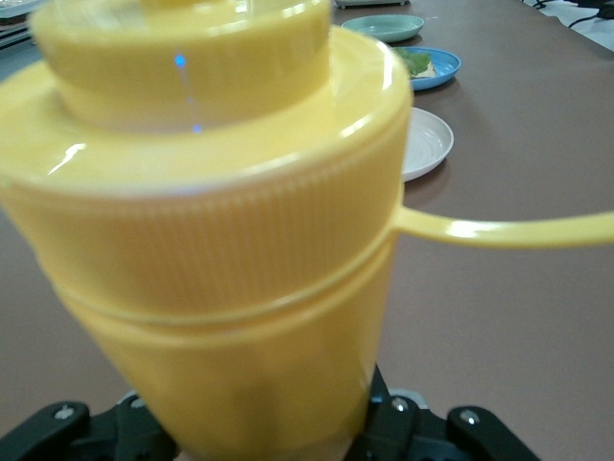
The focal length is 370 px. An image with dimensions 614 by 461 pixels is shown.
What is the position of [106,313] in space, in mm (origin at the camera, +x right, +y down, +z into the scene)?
(-39, 16, 71)

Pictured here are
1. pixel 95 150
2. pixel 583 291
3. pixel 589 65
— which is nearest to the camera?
pixel 95 150

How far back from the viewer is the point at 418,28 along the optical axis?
80.8 centimetres

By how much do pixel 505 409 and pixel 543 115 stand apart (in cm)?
43.2

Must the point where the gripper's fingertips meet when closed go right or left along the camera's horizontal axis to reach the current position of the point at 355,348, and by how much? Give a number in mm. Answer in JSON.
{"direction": "right", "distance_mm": 22}

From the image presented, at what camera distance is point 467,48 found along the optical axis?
75.1 centimetres

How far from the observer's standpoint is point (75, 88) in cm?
6.2

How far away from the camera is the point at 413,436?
0.336ft

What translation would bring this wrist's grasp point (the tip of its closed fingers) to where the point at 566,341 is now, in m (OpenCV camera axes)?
(0.182, 0.013, 0.081)

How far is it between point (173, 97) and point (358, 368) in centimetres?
8.0

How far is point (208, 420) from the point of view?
0.09 m

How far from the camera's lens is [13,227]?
1.343ft

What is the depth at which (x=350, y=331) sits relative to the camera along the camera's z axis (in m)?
0.09

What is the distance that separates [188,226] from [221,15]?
0.04 metres

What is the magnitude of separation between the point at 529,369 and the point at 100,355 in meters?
0.30

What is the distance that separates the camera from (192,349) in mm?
74

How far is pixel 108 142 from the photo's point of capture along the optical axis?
6.1 centimetres

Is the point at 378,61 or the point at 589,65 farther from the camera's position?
the point at 589,65

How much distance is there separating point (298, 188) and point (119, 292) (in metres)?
0.04

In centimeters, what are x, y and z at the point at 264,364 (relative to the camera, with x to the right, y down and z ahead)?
(-1.0, 2.8, 7.8)

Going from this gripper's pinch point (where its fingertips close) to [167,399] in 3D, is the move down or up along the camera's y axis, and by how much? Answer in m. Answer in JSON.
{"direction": "up", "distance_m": 0.021}

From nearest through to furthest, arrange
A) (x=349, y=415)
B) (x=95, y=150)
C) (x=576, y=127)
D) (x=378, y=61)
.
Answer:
(x=95, y=150) → (x=378, y=61) → (x=349, y=415) → (x=576, y=127)

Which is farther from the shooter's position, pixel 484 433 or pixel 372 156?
pixel 484 433

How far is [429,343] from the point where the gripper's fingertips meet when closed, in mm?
131

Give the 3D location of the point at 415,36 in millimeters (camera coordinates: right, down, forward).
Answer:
(244, -447, 845)

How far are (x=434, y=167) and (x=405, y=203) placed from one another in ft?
0.25

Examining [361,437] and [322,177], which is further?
[361,437]
